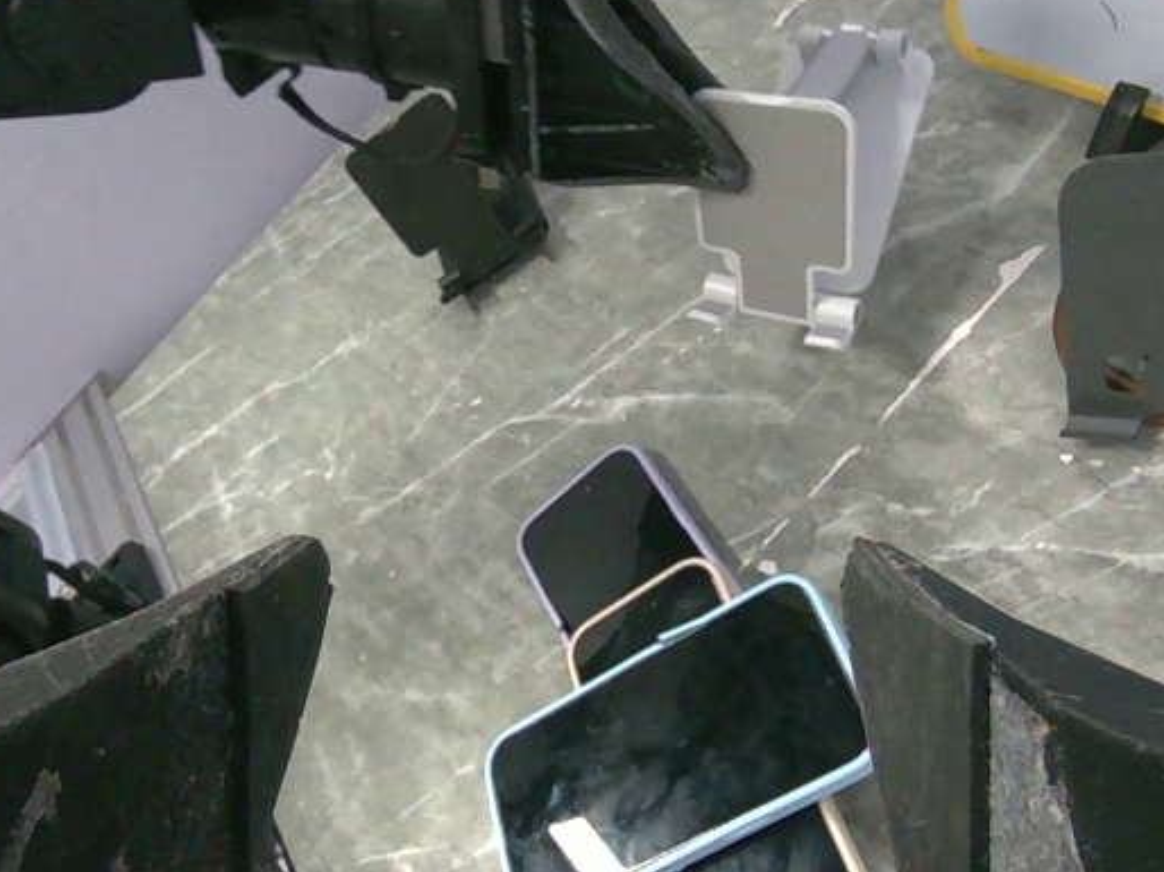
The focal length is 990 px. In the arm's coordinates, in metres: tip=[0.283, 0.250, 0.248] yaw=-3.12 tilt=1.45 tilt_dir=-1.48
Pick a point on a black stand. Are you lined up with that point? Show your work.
Black stand: pixel (460, 211)
Going straight down, the gripper lands at: (945, 826)
Error right in the picture ≈ -0.200 m
Error up in the picture ≈ 0.330 m
Picture right, in the arm's axes = (cos(yaw), sin(yaw)) = (cos(-3.12), sin(-3.12)) = (-1.000, -0.022)
Picture up, in the arm's axes = (-sin(yaw), cos(yaw)) = (0.022, -1.000)
Move = error right × picture right + error up × picture up = -0.200 × (-1.000, -0.022) + 0.330 × (0.022, -1.000) = (0.207, -0.326) m
Goal = tip + move = (0.283, 0.250) + (0.207, -0.326) = (0.490, -0.076) m
Length of the move = √(0.207² + (-0.326)²) = 0.386 m
Lined up (within 0.02 m)? 0.386 ≥ 0.02, so no
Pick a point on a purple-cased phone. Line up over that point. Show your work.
Purple-cased phone: pixel (621, 524)
Going straight down, the gripper lands at: (945, 826)
Error right in the picture ≈ -0.116 m
Error up in the picture ≈ 0.134 m
Picture right, in the arm's axes = (cos(yaw), sin(yaw)) = (cos(-3.12), sin(-3.12)) = (-1.000, -0.022)
Picture up, in the arm's axes = (-sin(yaw), cos(yaw)) = (0.022, -1.000)
Move = error right × picture right + error up × picture up = -0.116 × (-1.000, -0.022) + 0.134 × (0.022, -1.000) = (0.119, -0.131) m
Goal = tip + move = (0.283, 0.250) + (0.119, -0.131) = (0.402, 0.119) m
Length of the move = √(0.119² + (-0.131)²) = 0.177 m
Lined up to begin with (within 0.02 m)? 0.177 ≥ 0.02, so no
